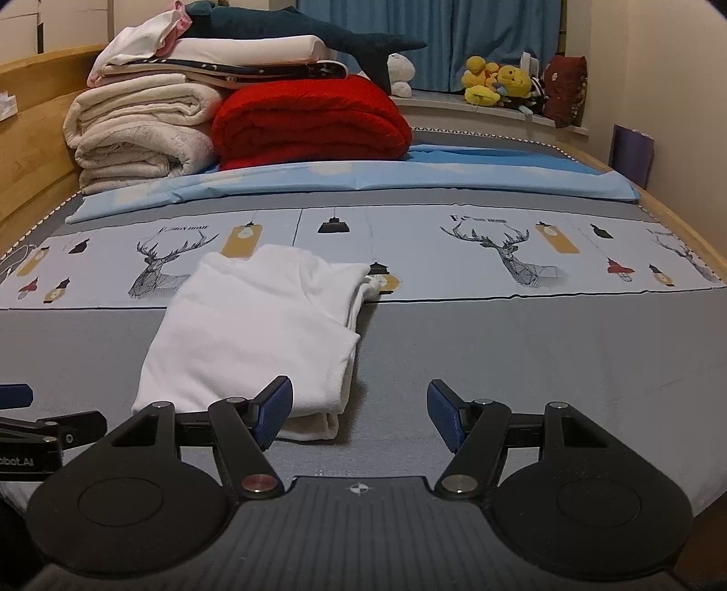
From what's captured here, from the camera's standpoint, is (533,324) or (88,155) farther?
(88,155)

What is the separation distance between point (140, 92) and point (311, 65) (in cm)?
55.4

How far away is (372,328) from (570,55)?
6.031 ft

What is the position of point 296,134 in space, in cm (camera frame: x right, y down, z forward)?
(-17.7, -47.4, 86.0)

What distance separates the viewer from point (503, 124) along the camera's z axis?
1283 millimetres

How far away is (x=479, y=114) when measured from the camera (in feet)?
4.158

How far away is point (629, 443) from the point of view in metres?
0.257

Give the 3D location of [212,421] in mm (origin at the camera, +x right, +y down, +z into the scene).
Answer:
(-39, 31, 80)

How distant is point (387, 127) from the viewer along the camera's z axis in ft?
2.811

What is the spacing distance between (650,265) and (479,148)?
0.733 m

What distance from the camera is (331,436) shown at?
29.0 centimetres

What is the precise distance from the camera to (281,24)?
0.810 metres

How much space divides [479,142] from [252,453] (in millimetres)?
1388

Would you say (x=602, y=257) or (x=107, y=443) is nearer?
(x=107, y=443)

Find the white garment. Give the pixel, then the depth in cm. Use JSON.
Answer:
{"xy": [255, 327], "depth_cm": 34.1}

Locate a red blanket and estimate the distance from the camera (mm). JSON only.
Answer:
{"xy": [314, 122], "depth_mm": 830}

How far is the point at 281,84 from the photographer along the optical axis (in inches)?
32.12

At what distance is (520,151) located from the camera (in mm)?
1087

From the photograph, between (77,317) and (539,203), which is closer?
(77,317)
